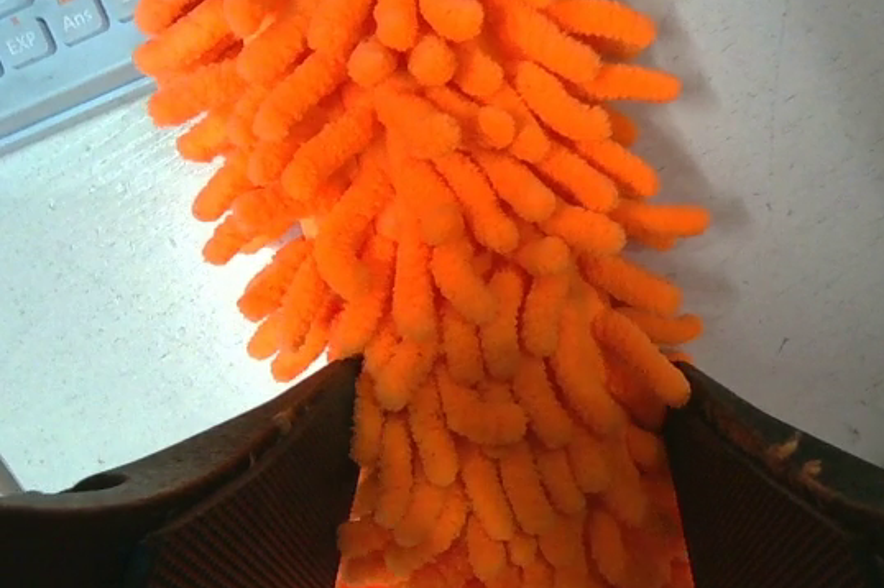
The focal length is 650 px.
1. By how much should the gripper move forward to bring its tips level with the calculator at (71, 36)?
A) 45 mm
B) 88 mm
A
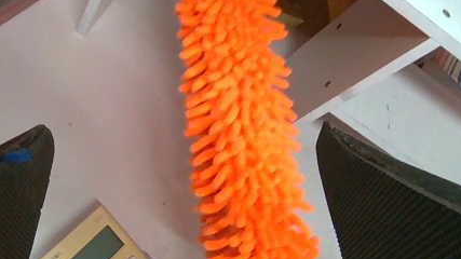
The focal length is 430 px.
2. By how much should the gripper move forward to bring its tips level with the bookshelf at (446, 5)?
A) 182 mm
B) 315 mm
A
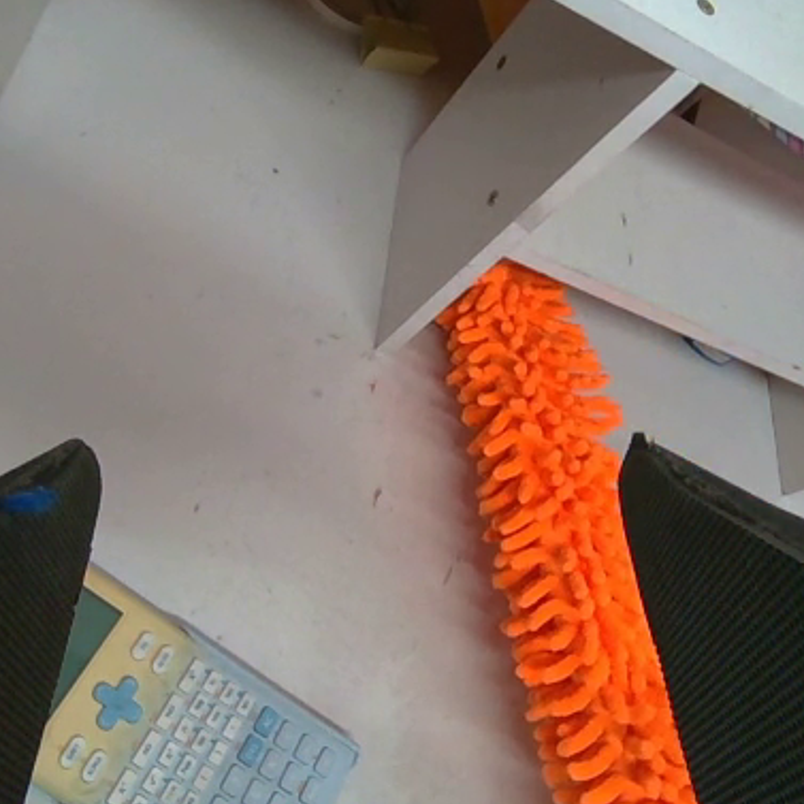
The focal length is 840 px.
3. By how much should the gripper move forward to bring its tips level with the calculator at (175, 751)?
11 mm
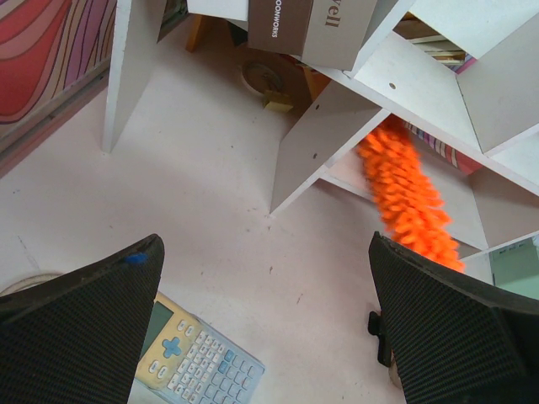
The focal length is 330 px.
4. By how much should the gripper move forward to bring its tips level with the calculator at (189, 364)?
6 mm
